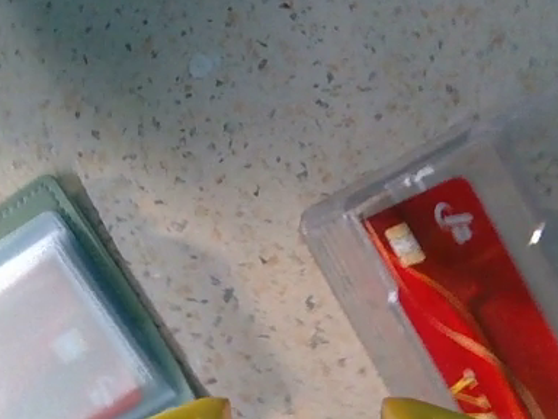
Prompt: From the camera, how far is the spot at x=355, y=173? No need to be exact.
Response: Depth: 7 in.

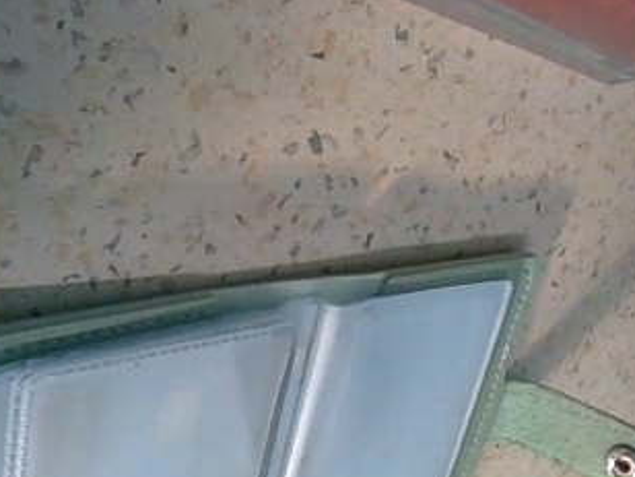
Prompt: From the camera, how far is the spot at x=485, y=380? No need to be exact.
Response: Depth: 8 in.

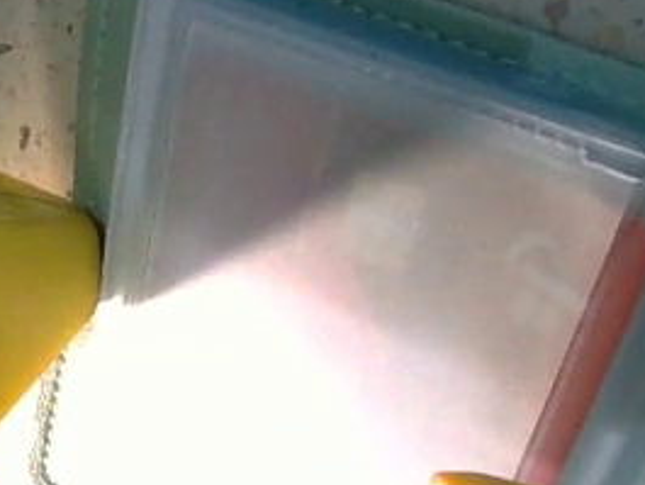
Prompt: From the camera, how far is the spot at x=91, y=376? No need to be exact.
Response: Depth: 6 in.

